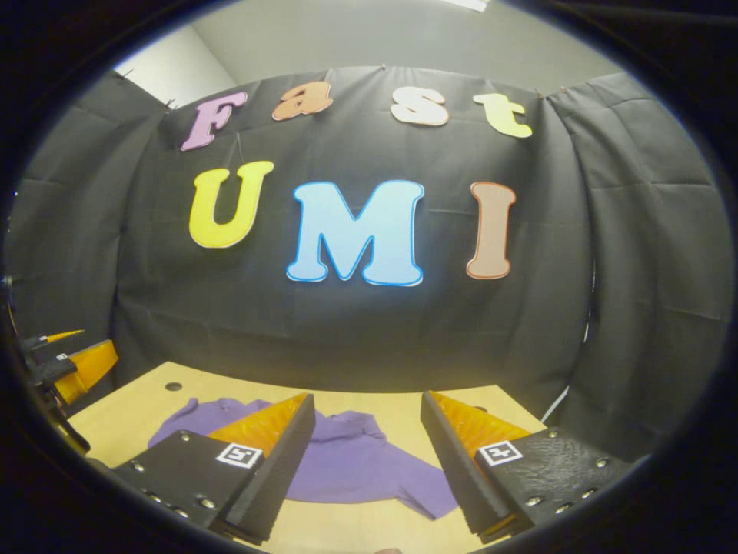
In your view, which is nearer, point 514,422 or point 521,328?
point 514,422

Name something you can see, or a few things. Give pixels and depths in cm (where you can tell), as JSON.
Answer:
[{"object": "shirt", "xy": [354, 468], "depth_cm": 29.6}, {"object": "counter", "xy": [130, 407]}]

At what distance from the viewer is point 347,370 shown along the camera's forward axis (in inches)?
24.60

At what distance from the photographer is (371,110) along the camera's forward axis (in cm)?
63.3

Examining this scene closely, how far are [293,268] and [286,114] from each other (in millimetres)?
614

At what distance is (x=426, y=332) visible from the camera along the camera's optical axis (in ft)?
2.055

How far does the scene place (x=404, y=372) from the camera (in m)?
0.630

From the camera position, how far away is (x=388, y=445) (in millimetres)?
369

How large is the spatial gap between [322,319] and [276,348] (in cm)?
16.5

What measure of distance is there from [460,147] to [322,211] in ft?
1.576

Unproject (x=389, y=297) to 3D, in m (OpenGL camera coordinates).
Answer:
(0.051, -0.058, -0.617)

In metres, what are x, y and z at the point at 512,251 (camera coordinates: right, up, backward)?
(0.410, 0.084, -0.619)

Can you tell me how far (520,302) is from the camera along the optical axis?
0.626 meters

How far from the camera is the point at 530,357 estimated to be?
0.603m

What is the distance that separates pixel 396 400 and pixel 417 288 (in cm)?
33.8

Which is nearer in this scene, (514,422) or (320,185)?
(514,422)

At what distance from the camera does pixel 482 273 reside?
61.0cm
